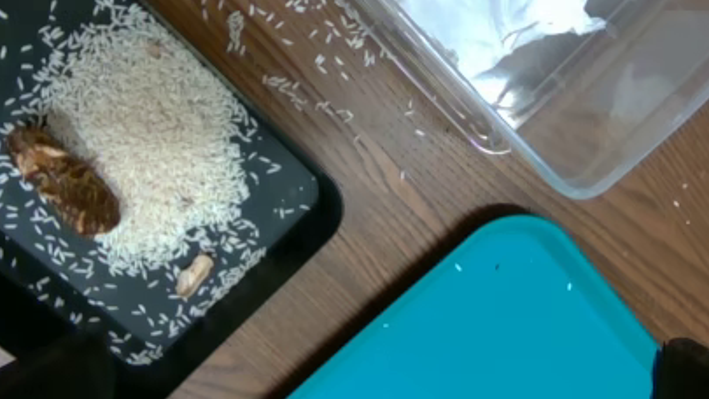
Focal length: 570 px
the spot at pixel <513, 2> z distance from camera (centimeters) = 31.8
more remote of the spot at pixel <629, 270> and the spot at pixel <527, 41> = spot at pixel <629, 270>
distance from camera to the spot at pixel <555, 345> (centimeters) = 40.2
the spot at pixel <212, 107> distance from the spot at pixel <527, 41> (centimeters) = 19.1
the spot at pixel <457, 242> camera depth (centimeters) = 37.5
